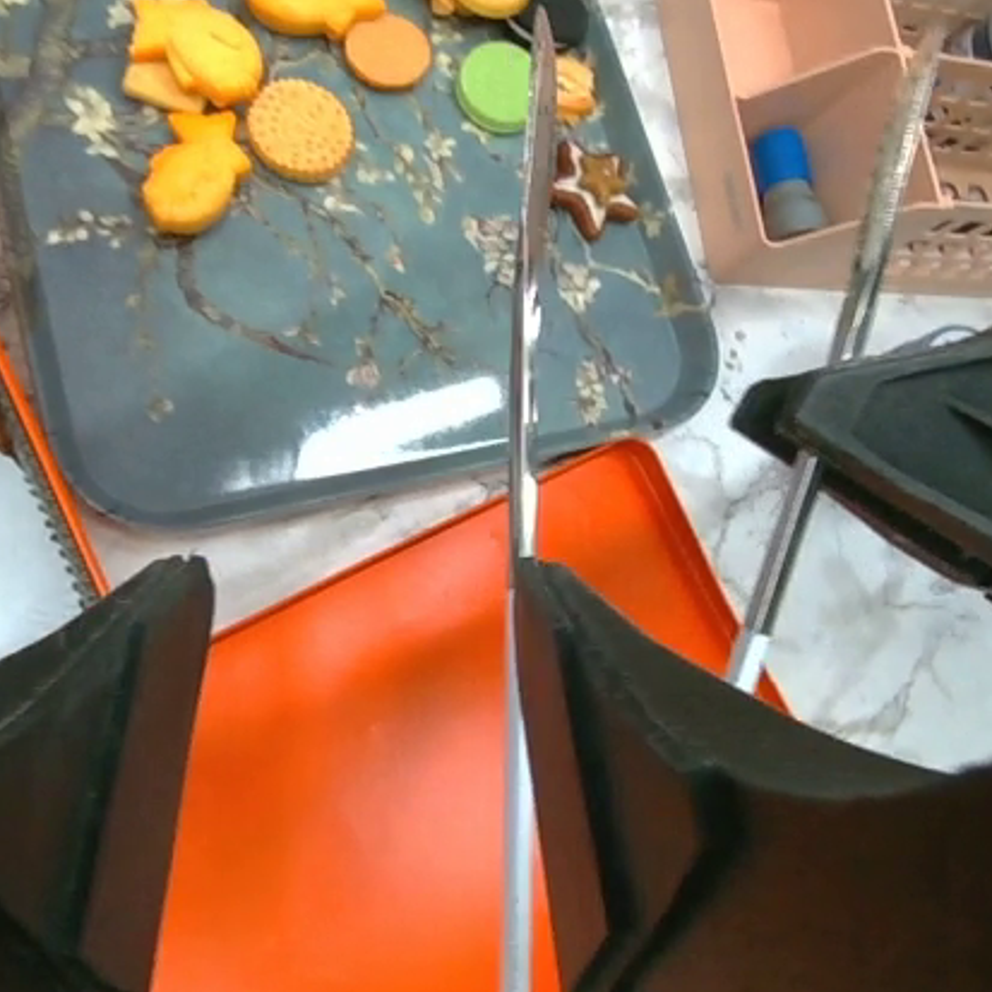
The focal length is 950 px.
If the brown star at 596,183 were knocked directly away from the orange lid at 347,789, would it slide toward the right or left edge of the picture?
Right

A card covers exactly one half of the image, right or left. Which half must it be if the orange lid at 347,789 is showing?
Right

If only the brown star at 596,183 can be moved, which way, left or right, should it go in the camera image to line up with the gripper?
Left

